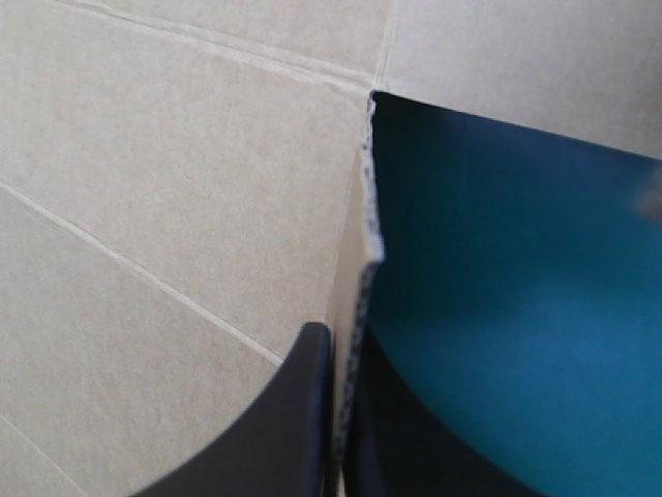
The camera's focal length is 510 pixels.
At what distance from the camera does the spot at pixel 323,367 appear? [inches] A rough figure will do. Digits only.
4
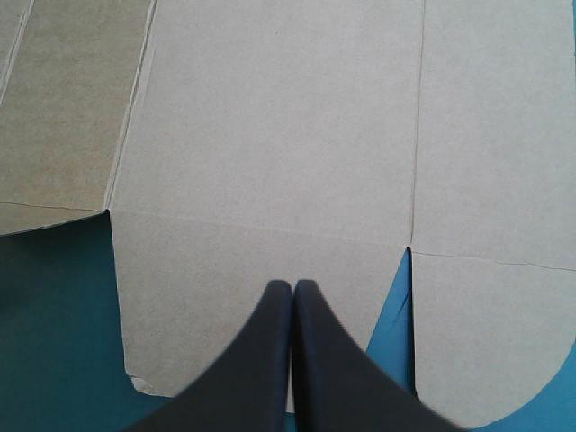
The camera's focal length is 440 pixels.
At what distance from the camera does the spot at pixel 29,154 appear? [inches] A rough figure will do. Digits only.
11
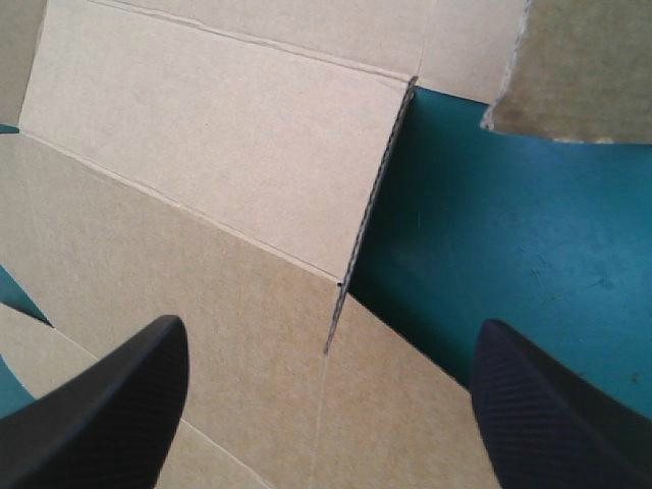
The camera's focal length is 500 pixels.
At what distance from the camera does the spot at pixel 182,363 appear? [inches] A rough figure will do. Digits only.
5
